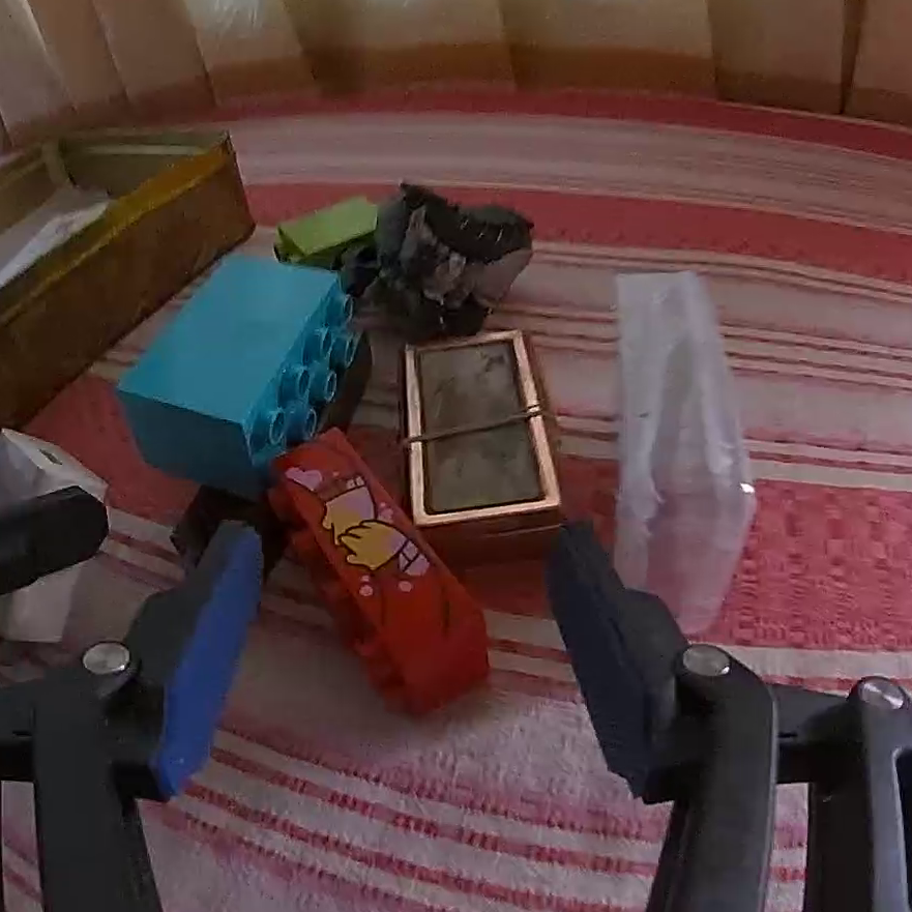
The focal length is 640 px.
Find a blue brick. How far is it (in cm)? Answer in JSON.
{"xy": [235, 383], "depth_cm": 15.0}
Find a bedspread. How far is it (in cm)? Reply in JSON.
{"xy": [355, 827], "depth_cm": 10.7}
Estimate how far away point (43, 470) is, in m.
0.14
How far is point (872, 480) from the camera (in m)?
0.15
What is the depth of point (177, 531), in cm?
15.5
